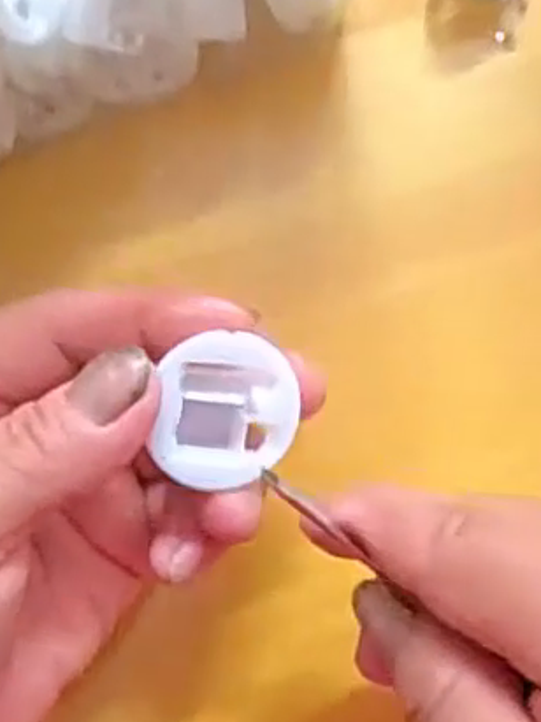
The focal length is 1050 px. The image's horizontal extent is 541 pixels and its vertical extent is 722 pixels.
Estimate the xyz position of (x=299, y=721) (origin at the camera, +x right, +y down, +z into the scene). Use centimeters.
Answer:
(0.8, 9.7, 27.4)

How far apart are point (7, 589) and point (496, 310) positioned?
0.165m

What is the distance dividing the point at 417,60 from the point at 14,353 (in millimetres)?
153

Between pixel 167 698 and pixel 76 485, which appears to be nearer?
pixel 76 485

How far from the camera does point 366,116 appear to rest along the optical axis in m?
0.304

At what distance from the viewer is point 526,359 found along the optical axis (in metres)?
0.302

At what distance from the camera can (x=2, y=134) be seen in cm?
27.8

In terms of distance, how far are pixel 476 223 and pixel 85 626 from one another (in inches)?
6.21

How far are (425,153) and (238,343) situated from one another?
11.7cm

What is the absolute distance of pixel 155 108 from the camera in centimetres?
29.5

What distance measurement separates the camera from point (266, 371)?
0.218 m

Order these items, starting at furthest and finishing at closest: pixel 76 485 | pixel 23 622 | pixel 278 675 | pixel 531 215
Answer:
pixel 531 215, pixel 278 675, pixel 23 622, pixel 76 485

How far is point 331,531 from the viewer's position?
0.207 m

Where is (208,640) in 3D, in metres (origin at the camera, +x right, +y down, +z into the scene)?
(-0.017, 0.075, 0.277)

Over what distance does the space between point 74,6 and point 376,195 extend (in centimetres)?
10.2

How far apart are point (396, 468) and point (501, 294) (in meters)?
0.058

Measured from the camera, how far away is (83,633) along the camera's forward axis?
9.40 inches

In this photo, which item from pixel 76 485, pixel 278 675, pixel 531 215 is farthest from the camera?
pixel 531 215

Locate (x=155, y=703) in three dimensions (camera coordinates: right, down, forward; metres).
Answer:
(-0.031, 0.093, 0.276)

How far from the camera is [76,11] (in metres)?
0.242

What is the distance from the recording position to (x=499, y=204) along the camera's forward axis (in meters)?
0.306

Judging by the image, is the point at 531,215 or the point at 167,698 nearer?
the point at 167,698

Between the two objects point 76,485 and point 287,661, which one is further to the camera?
point 287,661
